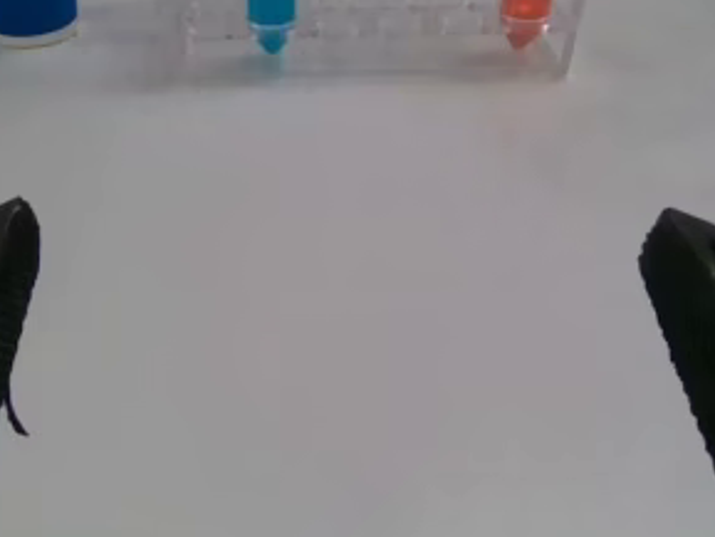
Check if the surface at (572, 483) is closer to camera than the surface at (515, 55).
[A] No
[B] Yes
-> [B]
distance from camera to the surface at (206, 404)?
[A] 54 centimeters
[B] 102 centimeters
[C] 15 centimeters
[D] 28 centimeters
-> [D]
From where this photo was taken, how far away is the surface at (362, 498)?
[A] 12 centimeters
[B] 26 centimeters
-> [B]
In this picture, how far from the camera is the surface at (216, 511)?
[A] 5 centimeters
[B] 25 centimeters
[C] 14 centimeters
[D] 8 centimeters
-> [B]
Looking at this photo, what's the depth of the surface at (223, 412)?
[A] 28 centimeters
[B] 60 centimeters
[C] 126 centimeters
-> [A]
